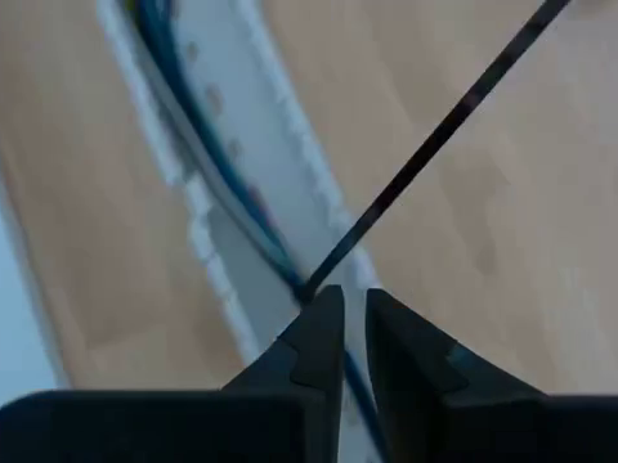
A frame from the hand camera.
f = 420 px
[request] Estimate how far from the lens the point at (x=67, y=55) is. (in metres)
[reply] Around 0.192 m.
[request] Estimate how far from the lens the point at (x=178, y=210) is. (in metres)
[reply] Around 0.189 m.
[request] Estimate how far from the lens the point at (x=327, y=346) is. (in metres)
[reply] Around 0.072 m.
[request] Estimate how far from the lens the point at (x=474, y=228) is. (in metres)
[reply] Around 0.196 m.
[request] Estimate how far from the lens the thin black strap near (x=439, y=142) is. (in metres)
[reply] Around 0.199 m.
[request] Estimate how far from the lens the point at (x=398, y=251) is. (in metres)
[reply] Around 0.193 m.
